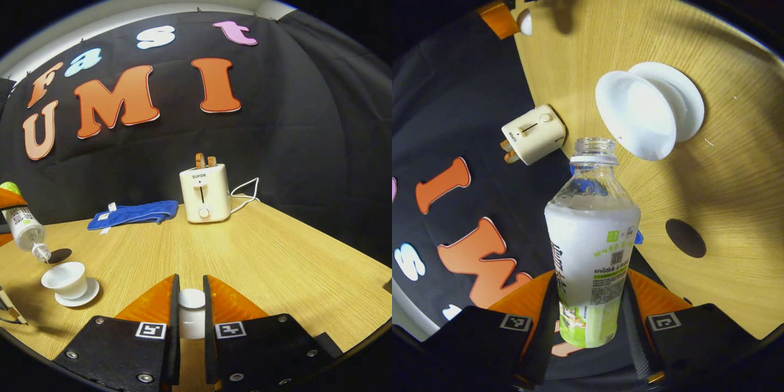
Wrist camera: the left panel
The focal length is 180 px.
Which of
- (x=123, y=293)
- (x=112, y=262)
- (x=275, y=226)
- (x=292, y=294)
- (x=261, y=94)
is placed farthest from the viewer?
(x=261, y=94)

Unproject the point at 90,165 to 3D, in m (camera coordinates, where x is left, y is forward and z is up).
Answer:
(0.495, 0.703, 0.169)

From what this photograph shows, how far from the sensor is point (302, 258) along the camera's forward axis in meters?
0.253

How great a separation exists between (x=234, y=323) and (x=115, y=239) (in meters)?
0.504

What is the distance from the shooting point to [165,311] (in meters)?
0.087

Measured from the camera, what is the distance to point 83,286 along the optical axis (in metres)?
0.188

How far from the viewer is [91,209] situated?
776mm

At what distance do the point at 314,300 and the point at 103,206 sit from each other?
0.889 m

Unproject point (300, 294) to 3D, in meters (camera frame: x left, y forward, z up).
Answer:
(-0.147, 0.170, -0.151)

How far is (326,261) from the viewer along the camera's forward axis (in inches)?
8.68

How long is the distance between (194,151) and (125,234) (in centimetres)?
46.8

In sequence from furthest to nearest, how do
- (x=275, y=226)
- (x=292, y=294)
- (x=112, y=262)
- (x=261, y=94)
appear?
1. (x=261, y=94)
2. (x=275, y=226)
3. (x=112, y=262)
4. (x=292, y=294)

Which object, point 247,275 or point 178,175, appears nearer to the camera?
point 247,275

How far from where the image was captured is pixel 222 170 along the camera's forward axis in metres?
0.498

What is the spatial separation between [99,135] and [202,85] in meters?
0.520

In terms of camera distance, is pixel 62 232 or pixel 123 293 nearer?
pixel 123 293

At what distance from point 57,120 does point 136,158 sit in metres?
0.529

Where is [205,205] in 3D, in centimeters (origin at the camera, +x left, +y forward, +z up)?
(-2.9, 50.2, -3.1)

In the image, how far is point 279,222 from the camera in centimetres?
43.5

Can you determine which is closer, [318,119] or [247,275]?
[247,275]

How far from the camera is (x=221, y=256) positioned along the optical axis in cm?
32.5

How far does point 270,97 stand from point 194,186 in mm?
646

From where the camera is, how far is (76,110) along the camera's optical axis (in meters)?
0.592
